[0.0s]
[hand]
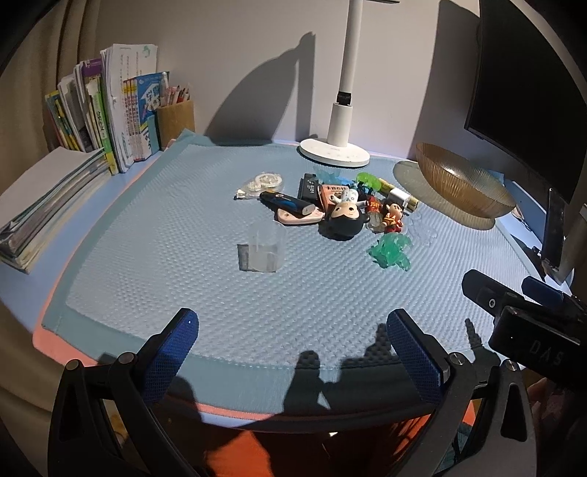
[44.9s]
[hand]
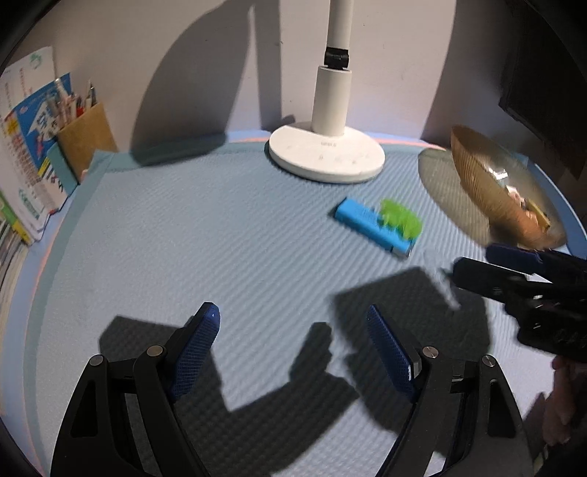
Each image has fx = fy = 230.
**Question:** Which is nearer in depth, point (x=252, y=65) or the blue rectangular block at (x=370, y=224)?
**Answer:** The blue rectangular block at (x=370, y=224).

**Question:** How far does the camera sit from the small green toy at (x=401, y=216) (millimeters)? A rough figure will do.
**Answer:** About 185 mm.

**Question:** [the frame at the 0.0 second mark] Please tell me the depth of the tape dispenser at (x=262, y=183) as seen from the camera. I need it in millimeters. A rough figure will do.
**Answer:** About 317 mm.

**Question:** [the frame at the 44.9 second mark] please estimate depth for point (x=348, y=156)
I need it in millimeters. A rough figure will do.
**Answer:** About 255 mm.

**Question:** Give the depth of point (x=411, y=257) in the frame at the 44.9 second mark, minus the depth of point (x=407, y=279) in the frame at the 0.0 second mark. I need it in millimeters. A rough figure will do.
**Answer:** -31 mm.

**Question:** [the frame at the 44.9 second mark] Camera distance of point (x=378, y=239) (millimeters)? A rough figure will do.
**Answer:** About 190 mm.

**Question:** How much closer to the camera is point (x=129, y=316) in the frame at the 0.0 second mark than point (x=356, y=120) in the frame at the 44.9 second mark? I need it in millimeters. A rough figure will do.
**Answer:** 186 mm.

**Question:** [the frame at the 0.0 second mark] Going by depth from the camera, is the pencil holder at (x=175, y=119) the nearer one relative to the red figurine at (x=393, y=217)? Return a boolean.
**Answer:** False

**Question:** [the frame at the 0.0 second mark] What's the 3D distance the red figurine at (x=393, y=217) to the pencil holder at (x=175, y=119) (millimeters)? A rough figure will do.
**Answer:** About 498 mm.

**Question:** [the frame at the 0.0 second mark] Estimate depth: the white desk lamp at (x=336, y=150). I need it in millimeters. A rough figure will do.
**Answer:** About 445 mm.

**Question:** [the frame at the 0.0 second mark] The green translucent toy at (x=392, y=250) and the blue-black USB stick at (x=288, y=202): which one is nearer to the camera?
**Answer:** The green translucent toy.

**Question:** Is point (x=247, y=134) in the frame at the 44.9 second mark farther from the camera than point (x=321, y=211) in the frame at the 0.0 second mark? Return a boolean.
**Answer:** True

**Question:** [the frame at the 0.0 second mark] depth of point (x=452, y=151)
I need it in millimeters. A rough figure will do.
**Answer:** About 513 mm.

